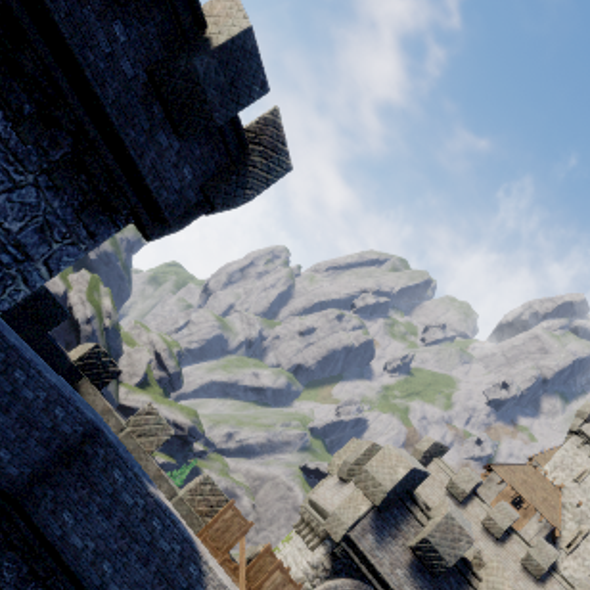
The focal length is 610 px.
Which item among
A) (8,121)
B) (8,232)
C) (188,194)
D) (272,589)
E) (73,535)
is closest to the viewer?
(8,121)

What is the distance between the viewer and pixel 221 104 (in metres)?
10.3

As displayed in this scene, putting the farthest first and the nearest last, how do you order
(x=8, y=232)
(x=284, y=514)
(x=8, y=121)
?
(x=284, y=514), (x=8, y=232), (x=8, y=121)

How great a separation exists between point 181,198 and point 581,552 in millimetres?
48597

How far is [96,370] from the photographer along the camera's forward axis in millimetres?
20574

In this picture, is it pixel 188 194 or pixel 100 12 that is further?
pixel 188 194

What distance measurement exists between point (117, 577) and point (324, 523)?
7.78 m

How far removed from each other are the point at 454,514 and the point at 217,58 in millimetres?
17539

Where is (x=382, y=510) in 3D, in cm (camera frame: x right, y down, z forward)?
(301, 726, 2104)

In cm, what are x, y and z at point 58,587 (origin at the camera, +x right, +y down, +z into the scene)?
(-591, 730, 1607)

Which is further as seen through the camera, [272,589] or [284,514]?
[284,514]

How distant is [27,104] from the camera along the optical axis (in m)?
9.36

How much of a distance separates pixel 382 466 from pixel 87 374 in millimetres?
10411

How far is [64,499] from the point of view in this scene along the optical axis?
16.0m

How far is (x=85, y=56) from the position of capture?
894 cm

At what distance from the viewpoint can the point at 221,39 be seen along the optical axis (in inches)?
381

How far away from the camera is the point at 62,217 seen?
1095 centimetres

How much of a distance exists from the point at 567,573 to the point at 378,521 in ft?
113

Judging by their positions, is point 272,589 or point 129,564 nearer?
point 129,564

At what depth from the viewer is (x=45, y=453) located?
15.7m

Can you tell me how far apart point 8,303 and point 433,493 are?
113 ft

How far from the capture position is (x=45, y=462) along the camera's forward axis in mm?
15813

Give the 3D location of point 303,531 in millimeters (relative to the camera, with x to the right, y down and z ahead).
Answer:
(399, 9176, 24399)
